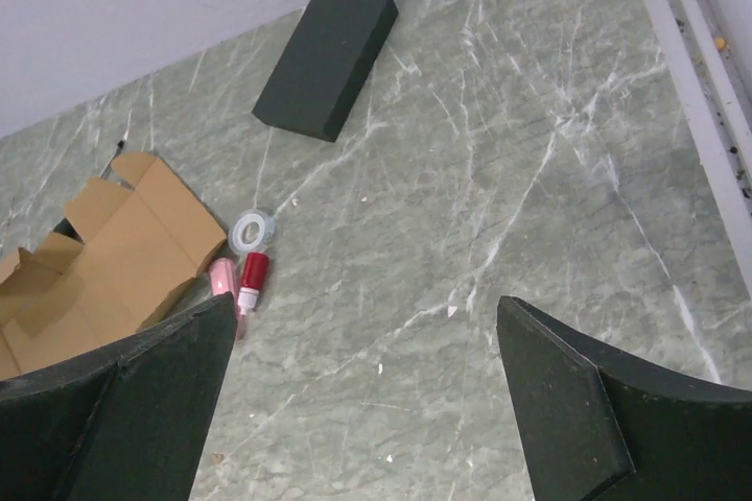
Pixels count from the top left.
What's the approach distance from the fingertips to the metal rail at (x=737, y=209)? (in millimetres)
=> The along-axis distance from the fingertips to the metal rail at (x=737, y=209) works out to 138 millimetres.
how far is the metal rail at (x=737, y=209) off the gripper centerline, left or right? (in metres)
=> The off-center distance of the metal rail at (x=737, y=209) from the gripper centerline is 0.247 metres right.
